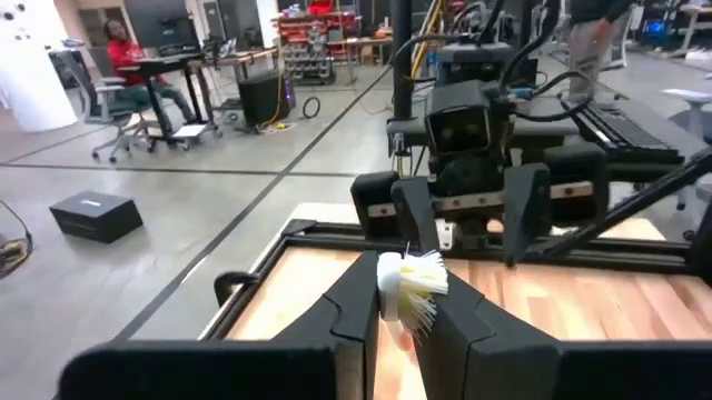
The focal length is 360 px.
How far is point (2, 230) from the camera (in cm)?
261.3
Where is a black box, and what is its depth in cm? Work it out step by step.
Location: (97, 217)
Endpoints: (50, 207), (141, 225)
Span in the image = sqrt((141 - 50)^2 + (225 - 207)^2) = 93 px
Physical span ≈ 62.1 cm
Distance from the camera = focal length * physical span / span in the image = 360 * 62.1 / 93 = 240.4 cm
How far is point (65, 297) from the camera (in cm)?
197.0
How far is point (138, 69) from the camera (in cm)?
359.7
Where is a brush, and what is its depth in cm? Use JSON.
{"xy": [412, 276], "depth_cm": 8.9}
